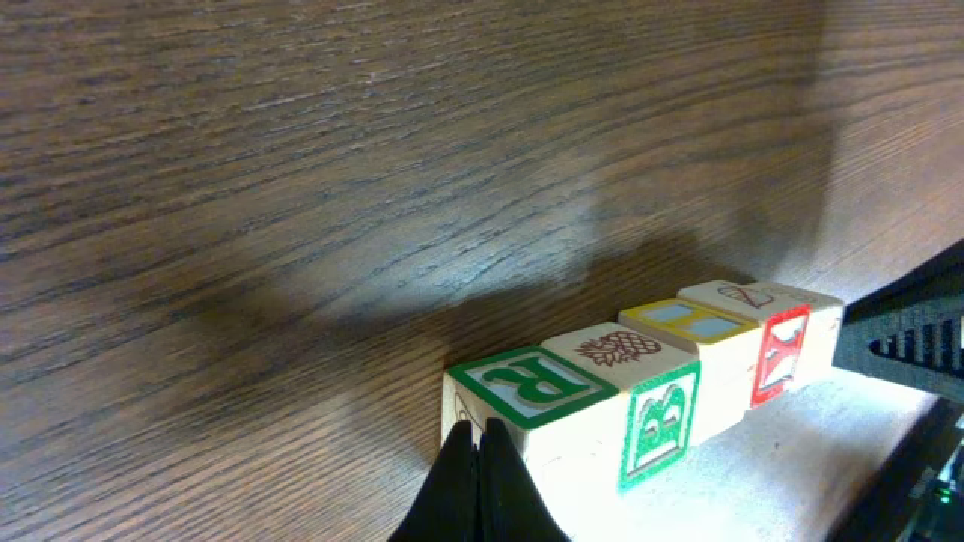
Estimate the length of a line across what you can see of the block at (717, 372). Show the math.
Physical size ≈ 3.9 cm
Edge pixels: (673, 298), (742, 415)
Apparent size = √((742 − 673)² + (415 − 298)²) = 136 px
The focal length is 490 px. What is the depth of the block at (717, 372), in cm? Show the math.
Depth = focal length × physical size ÷ apparent size = 490 × 3.9 ÷ 136 = 14.1 cm
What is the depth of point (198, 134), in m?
0.078
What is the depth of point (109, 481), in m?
0.082
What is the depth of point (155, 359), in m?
0.081
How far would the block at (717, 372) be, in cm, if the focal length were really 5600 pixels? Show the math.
Depth = focal length × physical size ÷ apparent size = 5600 × 3.9 ÷ 136 = 160.6 cm
